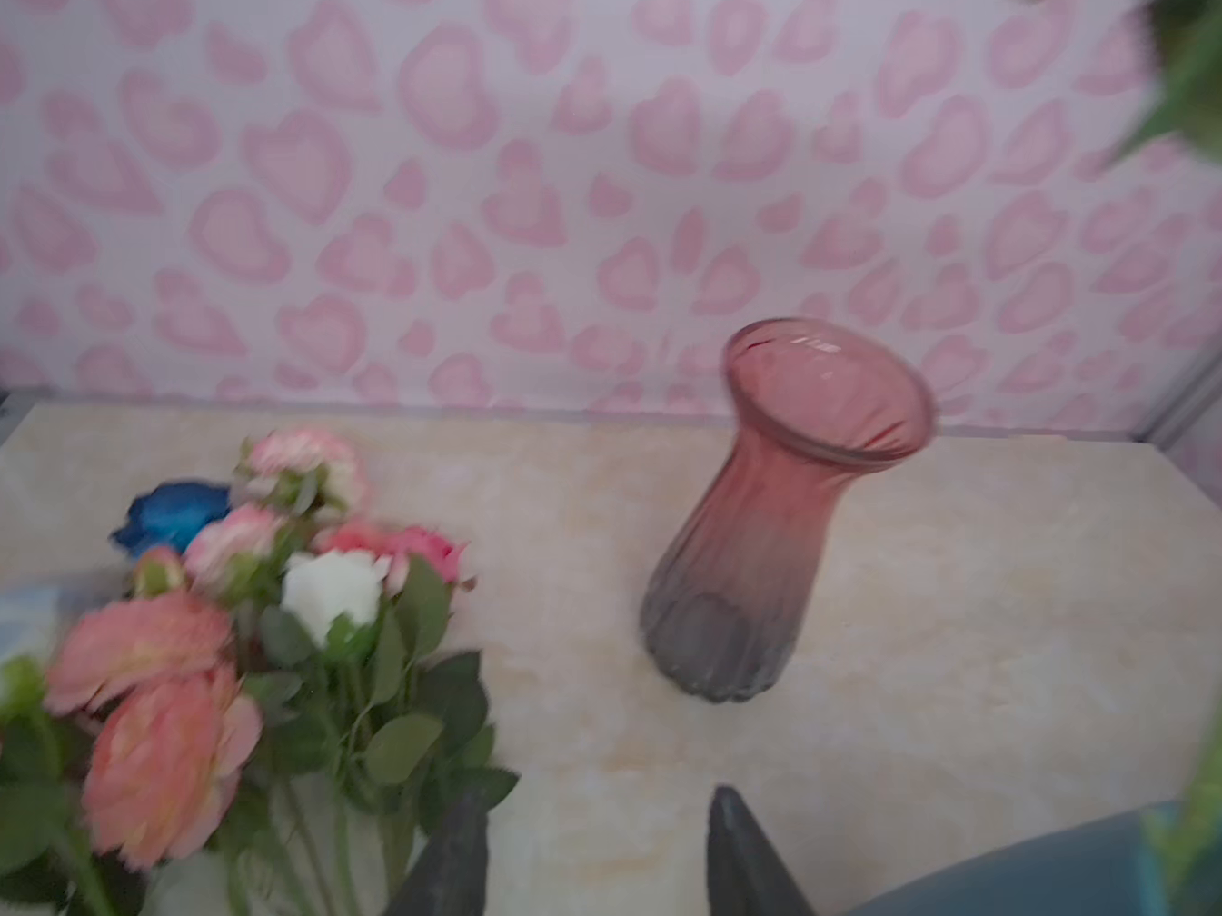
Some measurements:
Reading the photo as a north-up map, which of the white rose at pixel [334, 584] or the pink rose at pixel [176, 740] would you reach first when walking in from its southern edge?
Answer: The pink rose.
Turn the image upside down: which of the white rose at pixel [334, 584] or the pink rose at pixel [176, 740] would now appear lower?
Answer: The white rose.
